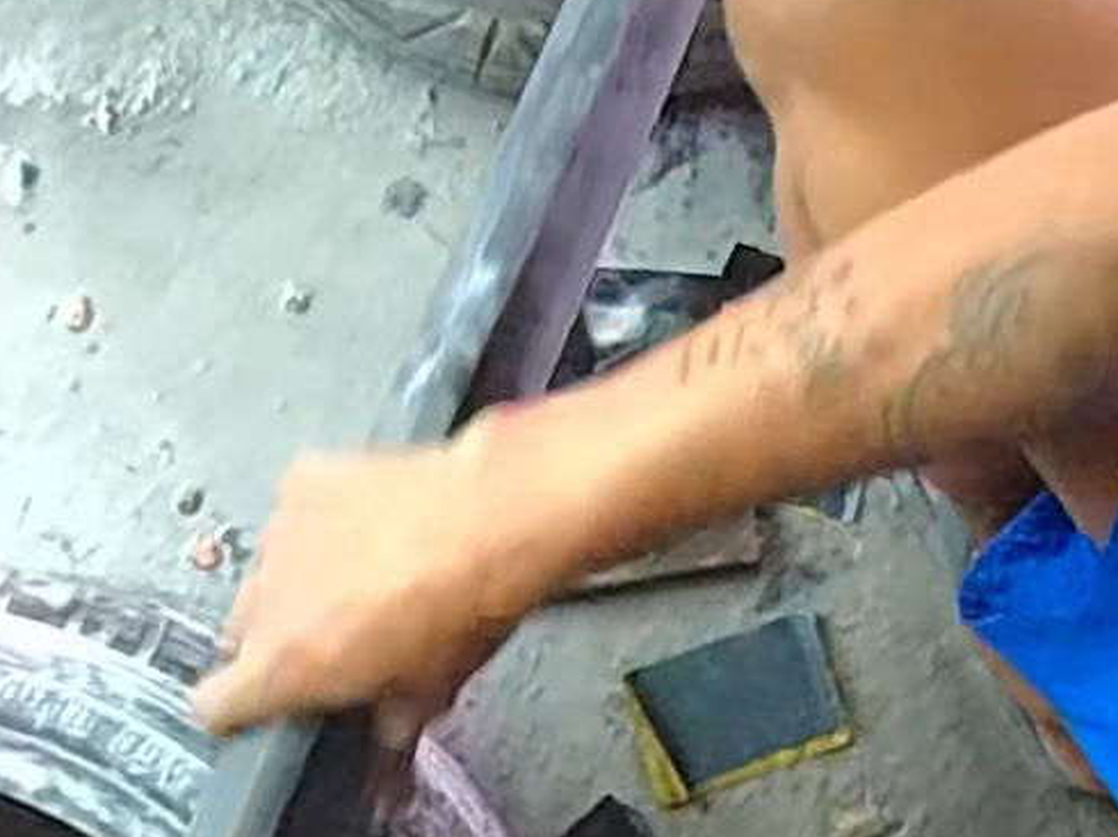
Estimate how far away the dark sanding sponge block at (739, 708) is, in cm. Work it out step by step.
Edge pixels: (636, 746), (837, 671)
Real span ≈ 11.9 cm
Span in pixels = √((837 - 636)² + (746 - 671)²) = 215 px
Focal length ≈ 1300 px
Depth = focal length · real span / span in pixels = 1300 · 11.9 / 215 = 72.0 cm
